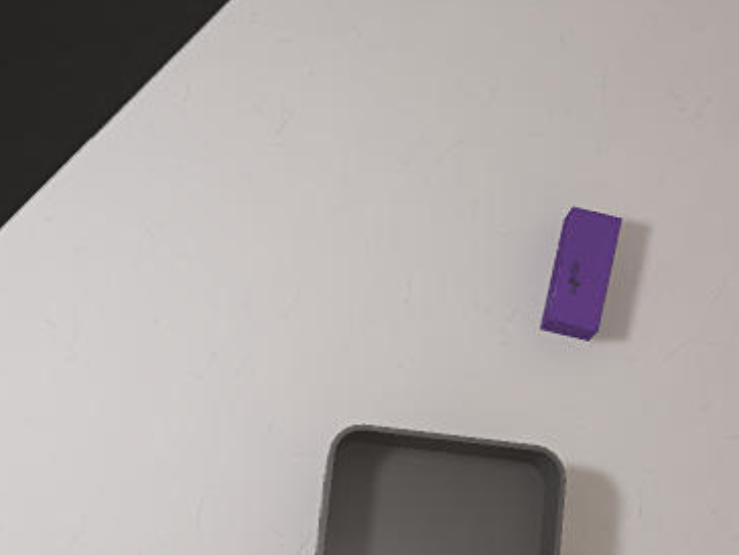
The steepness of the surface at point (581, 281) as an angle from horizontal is 0°.
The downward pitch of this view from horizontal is 75°.
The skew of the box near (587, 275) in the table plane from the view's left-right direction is 77°.
